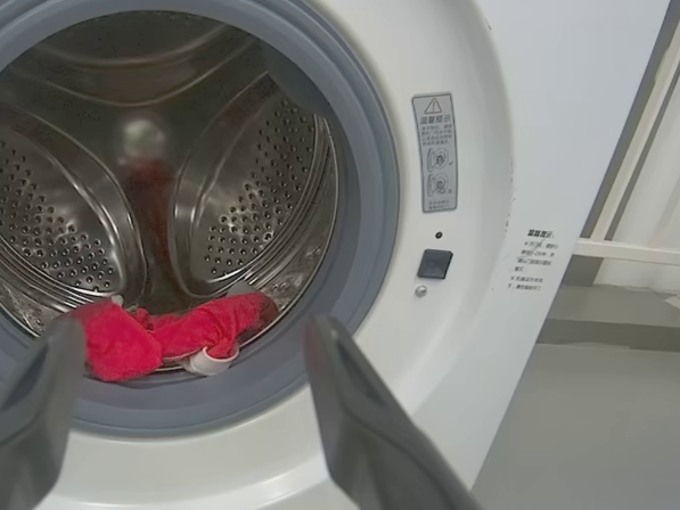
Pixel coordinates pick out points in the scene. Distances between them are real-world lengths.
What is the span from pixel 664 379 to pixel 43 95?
1526 mm

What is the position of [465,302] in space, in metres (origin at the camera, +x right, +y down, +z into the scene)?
(0.090, 0.036, 0.448)

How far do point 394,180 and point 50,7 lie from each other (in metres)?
0.239

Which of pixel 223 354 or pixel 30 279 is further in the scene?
pixel 30 279

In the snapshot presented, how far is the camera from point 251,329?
47.8 centimetres

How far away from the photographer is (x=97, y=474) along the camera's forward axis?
1.321 ft

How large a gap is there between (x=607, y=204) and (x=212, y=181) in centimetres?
125.7

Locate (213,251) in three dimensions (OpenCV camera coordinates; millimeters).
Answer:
(-165, -5, 730)

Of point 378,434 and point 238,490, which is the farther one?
point 238,490

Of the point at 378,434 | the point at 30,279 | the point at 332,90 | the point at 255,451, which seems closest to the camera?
the point at 378,434

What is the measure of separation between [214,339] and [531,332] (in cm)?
24.3

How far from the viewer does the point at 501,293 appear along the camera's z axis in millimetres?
439

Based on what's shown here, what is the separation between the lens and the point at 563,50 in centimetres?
38.3

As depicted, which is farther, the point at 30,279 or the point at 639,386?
the point at 639,386

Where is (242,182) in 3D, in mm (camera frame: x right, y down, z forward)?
(-124, -93, 717)

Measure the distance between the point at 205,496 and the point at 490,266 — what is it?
28.6cm

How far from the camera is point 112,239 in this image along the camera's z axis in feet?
2.240

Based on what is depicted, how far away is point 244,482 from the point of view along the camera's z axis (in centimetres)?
45.1

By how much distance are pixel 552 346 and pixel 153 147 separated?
1.236 meters

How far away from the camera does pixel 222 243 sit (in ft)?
2.397

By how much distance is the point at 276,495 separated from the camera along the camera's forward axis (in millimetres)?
452

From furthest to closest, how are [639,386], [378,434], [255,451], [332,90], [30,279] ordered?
[639,386], [30,279], [255,451], [332,90], [378,434]

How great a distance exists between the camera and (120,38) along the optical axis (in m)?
0.595
